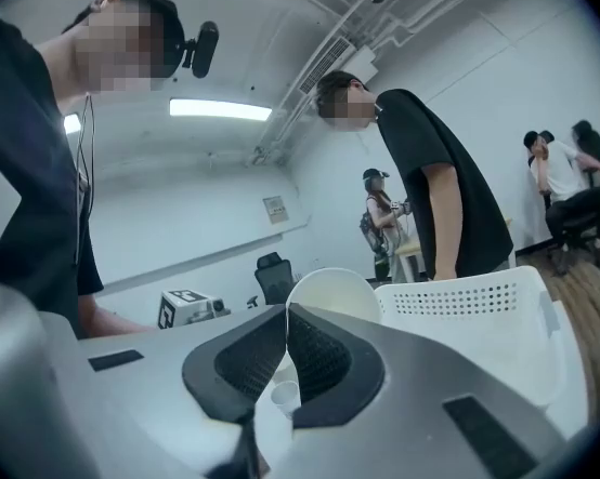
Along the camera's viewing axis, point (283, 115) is 225cm out.
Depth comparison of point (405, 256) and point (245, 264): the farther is point (245, 264).
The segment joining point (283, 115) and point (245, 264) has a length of 265cm.
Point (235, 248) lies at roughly 277cm from the camera.
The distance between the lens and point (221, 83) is 148cm.
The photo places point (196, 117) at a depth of 175cm.
